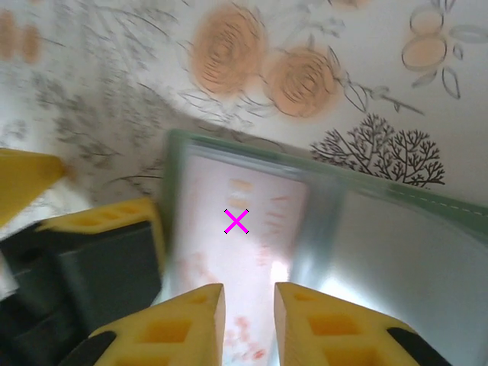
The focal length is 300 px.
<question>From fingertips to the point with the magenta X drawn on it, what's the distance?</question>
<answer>41 millimeters.</answer>
